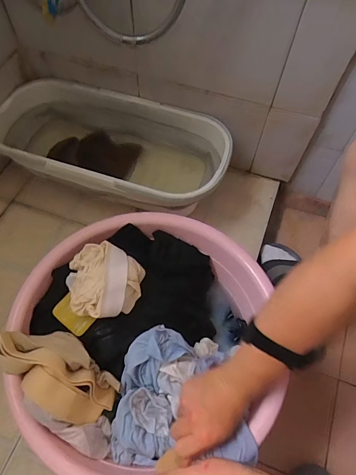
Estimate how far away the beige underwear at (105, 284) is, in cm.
50.7
